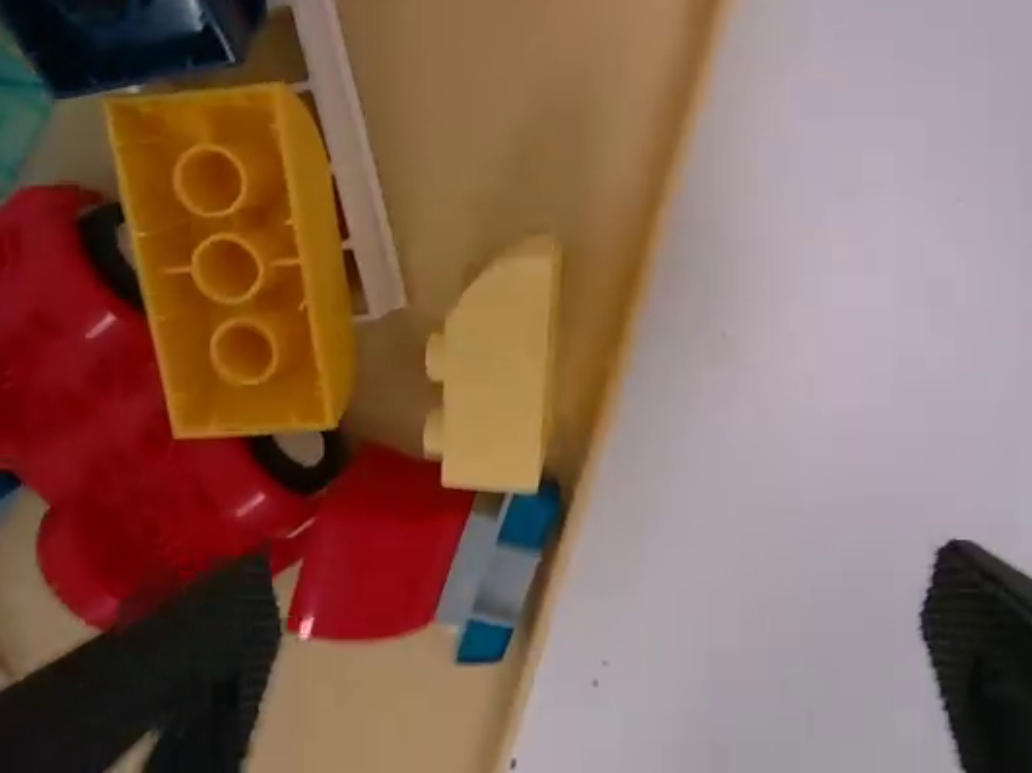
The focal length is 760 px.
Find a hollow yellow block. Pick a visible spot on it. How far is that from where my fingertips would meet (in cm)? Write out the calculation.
Where the fingertips would meet: at (603, 589), depth ≈ 9.5 cm
Hollow yellow block: at (222, 169), depth ≈ 14.2 cm
Ahead = object depth - fingertip depth = 14.2 - 9.5 = 4.7 cm
Right of the fingertips ≈ -7.2 cm
Down from the fingertips ≈ -6.2 cm
Total distance = √(ahead² + right² + down²) = √(4.7² + (-7.2)² + (-6.2)²) = 10.6 cm
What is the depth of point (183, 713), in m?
0.078
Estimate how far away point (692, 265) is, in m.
0.176
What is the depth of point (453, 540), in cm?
17.4
